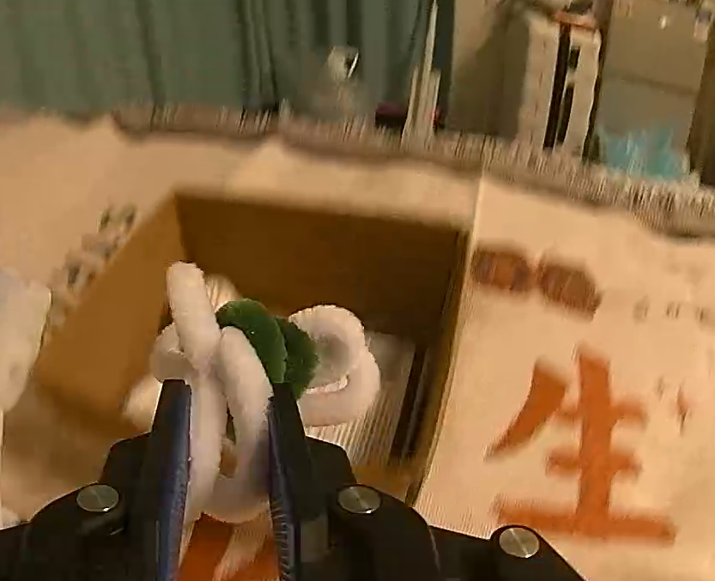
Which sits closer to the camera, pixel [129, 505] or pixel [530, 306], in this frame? pixel [129, 505]
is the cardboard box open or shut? it's open
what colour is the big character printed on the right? it's a reddish orange.
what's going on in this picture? a black gripper is holding a fuzzy, twisted white and green item over a cardboard box with printing on its flap, with a curtain in the background.
